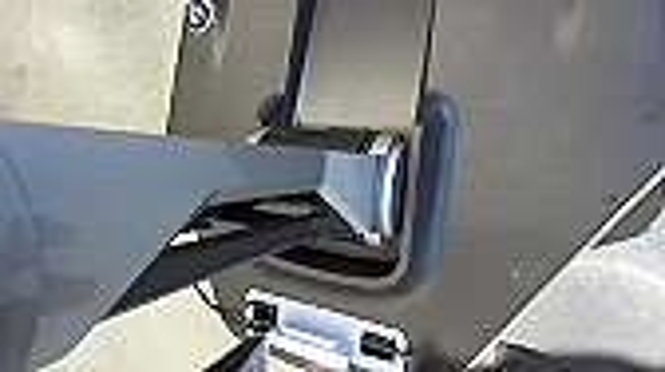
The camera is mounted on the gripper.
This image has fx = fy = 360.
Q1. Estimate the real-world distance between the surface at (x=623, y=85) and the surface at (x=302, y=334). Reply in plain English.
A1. ~419mm

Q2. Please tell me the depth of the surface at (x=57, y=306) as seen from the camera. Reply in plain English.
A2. It's 113mm away.

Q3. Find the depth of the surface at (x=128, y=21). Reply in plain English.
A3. I'd say 1018mm.

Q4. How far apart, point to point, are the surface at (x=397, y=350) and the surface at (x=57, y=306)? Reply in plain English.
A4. Estimated: 351mm.

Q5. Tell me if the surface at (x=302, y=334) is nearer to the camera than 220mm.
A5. No.

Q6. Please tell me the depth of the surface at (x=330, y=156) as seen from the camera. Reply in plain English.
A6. 271mm, roughly.

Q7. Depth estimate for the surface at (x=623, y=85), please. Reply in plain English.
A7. That's 332mm.

